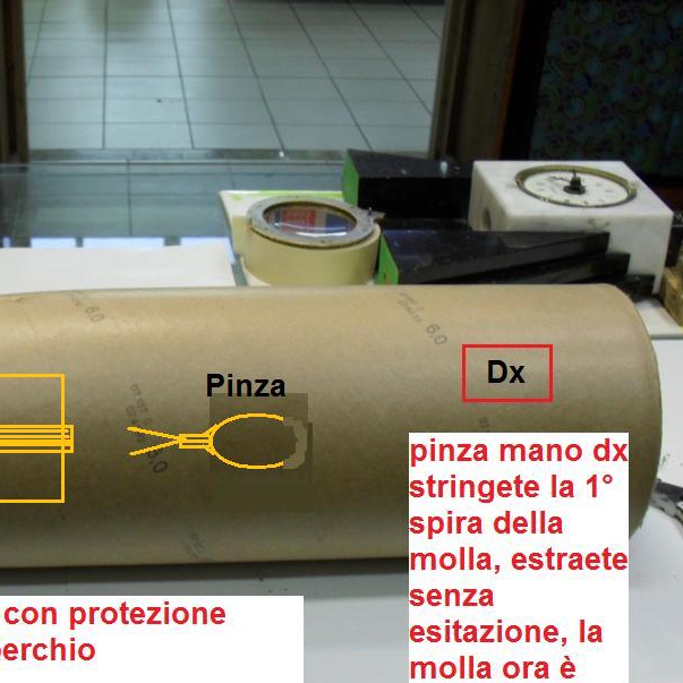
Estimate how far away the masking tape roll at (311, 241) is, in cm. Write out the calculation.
Edge pixels: (243, 241), (379, 241)
Actual span ≈ 11.4 cm
Apparent span = 379 − 243 = 136 px
Focal length ≈ 1170 px
Distance = focal length × actual span / apparent span = 1170 × 11.4 / 136 = 98.1 cm
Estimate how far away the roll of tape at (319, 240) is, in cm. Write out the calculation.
Edge pixels: (244, 239), (380, 239)
Actual span ≈ 11.5 cm
Apparent span = 380 − 244 = 136 px
Distance = focal length × actual span / apparent span = 1170 × 11.5 / 136 = 98.9 cm
